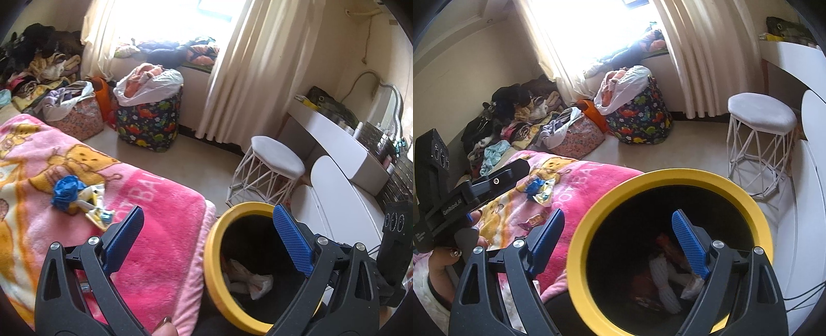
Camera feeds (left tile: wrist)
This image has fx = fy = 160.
**Question:** How much farther off is the surface at (96, 119) than the pink blanket at (160, 232)? In cm, please. No need to be exact. Format: JSON
**Answer:** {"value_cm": 85}

**Question:** Which is the far one, the white desk at (335, 134) or the floral bag at (77, 116)? Format: JSON
**Answer:** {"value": "floral bag"}

**Question:** closer one? the dinosaur-print bag at (149, 121) / the white bag at (248, 279)
Format: JSON
**Answer:** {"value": "white bag"}

**Question:** how far away is the dinosaur-print bag at (149, 121) from the pink blanket at (160, 232)
In cm, please. No need to be exact. Format: JSON
**Answer:** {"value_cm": 92}

